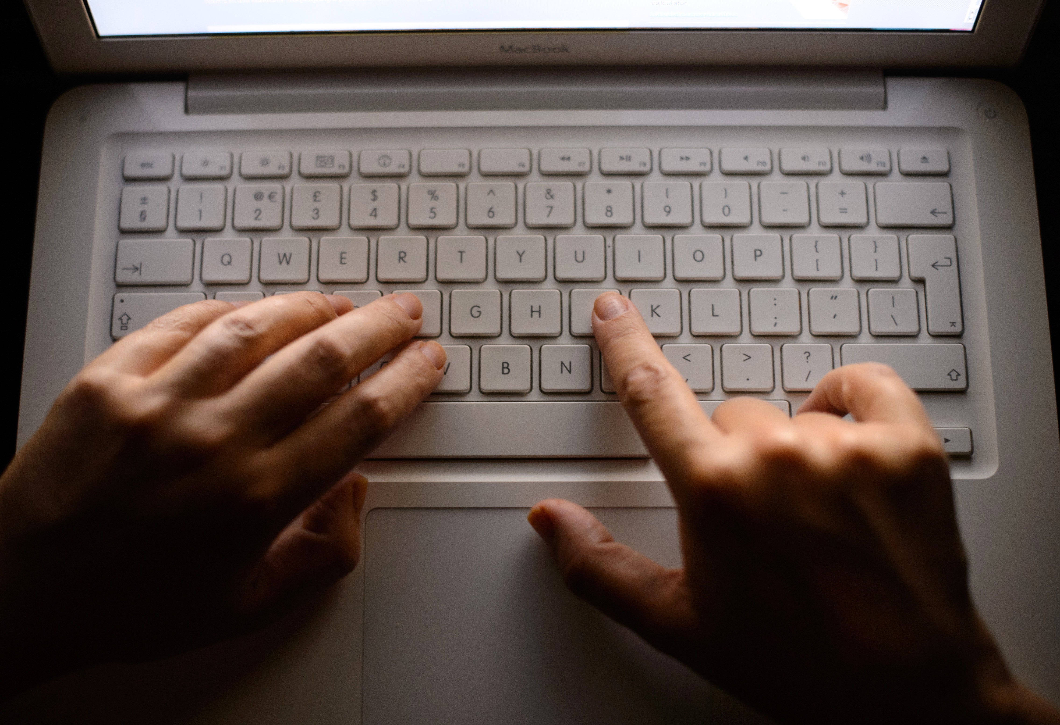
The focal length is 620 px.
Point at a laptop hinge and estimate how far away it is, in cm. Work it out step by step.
Location: (537, 89)
Edges: (187, 100), (881, 89)
Apparent size = sqrt((881 - 187)**2 + (100 - 89)**2) = 694 px
True size ~ 23.7 cm
Distance from the camera = focal length * true size / apparent size = 620 * 23.7 / 694 = 21.2 cm
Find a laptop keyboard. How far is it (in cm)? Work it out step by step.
Location: (575, 240)
Edges: (123, 227), (956, 284)
Apparent size = sqrt((956 - 123)**2 + (284 - 227)**2) = 835 px
True size ~ 27.1 cm
Distance from the camera = focal length * true size / apparent size = 620 * 27.1 / 835 = 20.1 cm
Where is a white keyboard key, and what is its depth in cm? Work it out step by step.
Location: (915, 362)
Edges: (840, 348), (967, 372)
Apparent size = sqrt((967 - 840)**2 + (372 - 348)**2) = 129 px
True size ~ 4.1 cm
Distance from the camera = focal length * true size / apparent size = 620 * 4.1 / 129 = 19.7 cm
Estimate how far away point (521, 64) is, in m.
0.21
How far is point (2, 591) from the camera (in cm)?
15.8
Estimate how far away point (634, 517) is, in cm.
19.0
